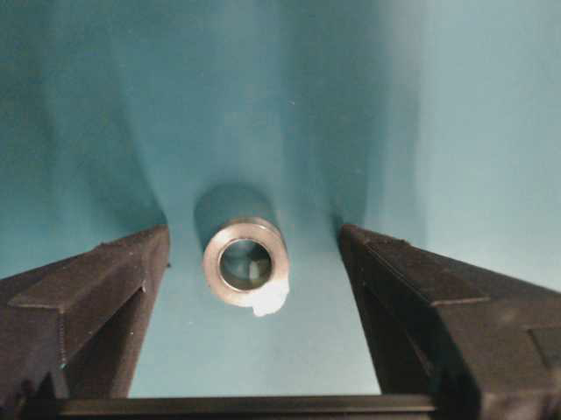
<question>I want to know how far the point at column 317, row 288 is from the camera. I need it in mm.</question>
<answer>Approximately 162 mm.</answer>
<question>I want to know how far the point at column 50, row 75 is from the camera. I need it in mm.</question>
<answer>Approximately 150 mm.</answer>
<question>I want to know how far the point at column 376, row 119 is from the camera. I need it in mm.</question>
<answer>Approximately 153 mm.</answer>
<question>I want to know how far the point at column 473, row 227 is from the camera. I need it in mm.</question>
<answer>Approximately 159 mm.</answer>
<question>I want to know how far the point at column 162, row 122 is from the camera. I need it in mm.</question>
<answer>Approximately 153 mm.</answer>
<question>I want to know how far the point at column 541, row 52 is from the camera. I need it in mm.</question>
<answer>Approximately 151 mm.</answer>
